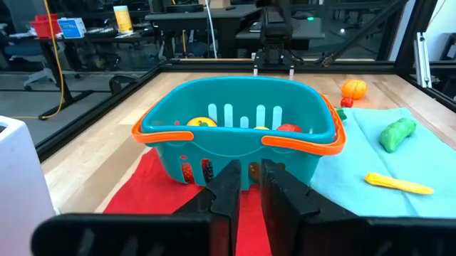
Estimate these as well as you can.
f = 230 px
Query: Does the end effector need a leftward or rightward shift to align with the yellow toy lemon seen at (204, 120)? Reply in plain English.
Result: left
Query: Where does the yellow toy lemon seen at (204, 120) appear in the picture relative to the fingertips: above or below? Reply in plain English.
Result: In the picture, the yellow toy lemon seen at (204, 120) is above the fingertips.
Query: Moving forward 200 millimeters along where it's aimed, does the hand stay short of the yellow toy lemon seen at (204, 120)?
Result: yes
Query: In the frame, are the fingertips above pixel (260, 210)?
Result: Yes.
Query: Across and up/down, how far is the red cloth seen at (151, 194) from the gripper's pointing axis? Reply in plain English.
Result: The gripper should go 110 millimeters left and 120 millimeters down.
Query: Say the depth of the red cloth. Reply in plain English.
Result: The camera is 291 millimeters from the red cloth.
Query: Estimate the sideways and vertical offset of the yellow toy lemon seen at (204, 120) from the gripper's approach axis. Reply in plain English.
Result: Go 50 millimeters left and 52 millimeters down.
